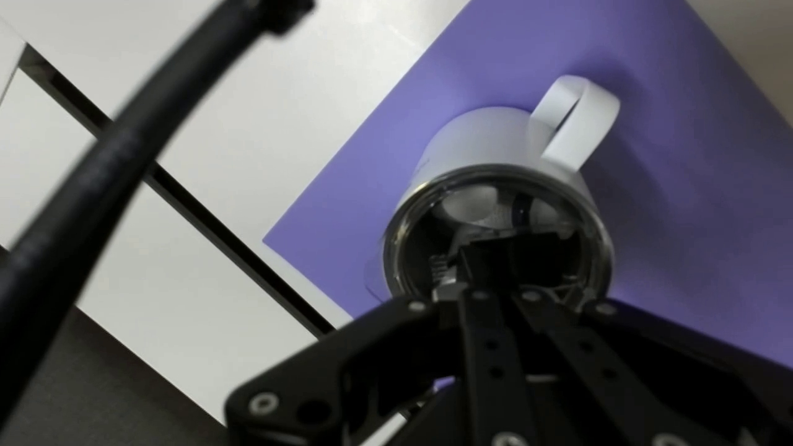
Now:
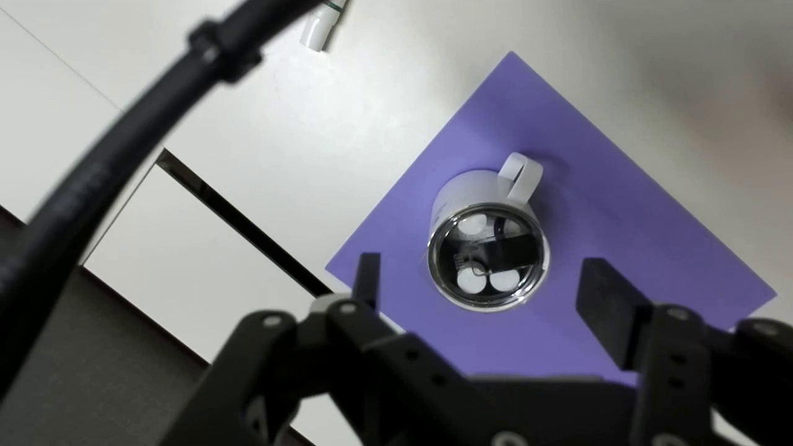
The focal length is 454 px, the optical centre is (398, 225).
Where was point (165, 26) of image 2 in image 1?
out of view
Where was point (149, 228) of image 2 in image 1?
[29, 164]
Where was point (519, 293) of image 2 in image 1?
hidden
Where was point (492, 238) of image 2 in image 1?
[507, 231]
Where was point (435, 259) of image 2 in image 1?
[396, 265]
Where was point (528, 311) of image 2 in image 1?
hidden
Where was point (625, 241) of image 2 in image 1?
[734, 245]
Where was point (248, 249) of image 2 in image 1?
[160, 205]
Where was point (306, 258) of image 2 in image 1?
[238, 225]
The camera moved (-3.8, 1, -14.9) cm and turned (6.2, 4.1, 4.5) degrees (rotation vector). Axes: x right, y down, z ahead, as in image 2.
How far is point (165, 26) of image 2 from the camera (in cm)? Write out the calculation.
In image 1: out of view, so can't triangulate
Estimated depth ≈ 38.1 cm
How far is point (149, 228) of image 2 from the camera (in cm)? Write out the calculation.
In image 1: (29, 164)
Lens distortion: small
Corrected for the turn = (29, 164) rotated by (-6.2, -4.1, -4.5) degrees = (-28, 243)
Parallax in x = -28 - 149 = -177 px
Pixels from centre = -28 - 398 = -426 px
Depth = (focal length × move right - pixels from centre × move ahead) / parallax = (454 × (-3.8) - (-426) × (-14.9)) / (-177) = (-1725.2 - 6347.4) / (-177) = -8072.6 / (-177) = 45.6 cm
